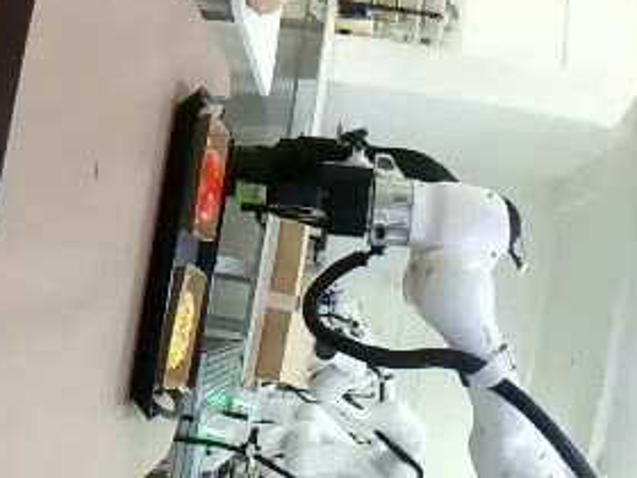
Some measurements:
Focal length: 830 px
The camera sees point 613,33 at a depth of 4.74 m.
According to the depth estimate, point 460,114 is 4.67 m from the camera.
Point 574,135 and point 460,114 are 0.68 m apart.
